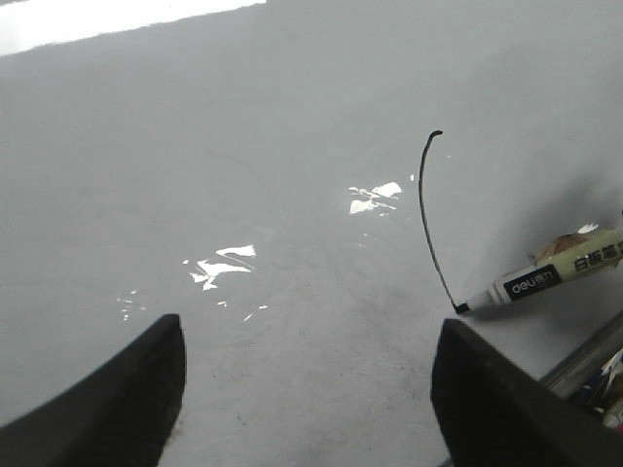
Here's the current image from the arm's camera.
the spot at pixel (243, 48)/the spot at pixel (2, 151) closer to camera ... the spot at pixel (2, 151)
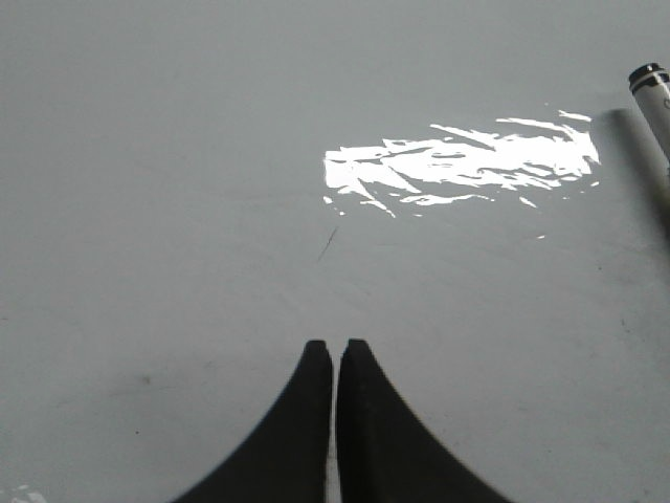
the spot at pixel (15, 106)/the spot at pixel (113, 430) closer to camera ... the spot at pixel (113, 430)
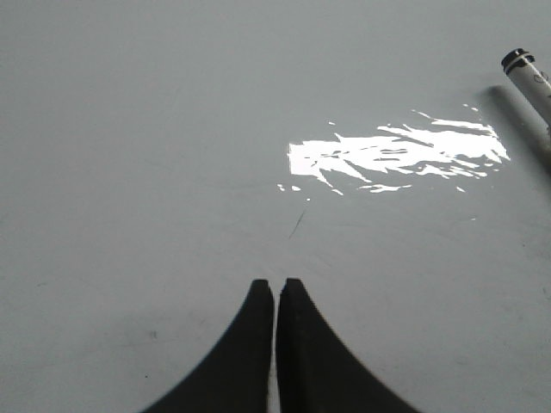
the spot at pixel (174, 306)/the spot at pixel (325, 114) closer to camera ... the spot at pixel (174, 306)
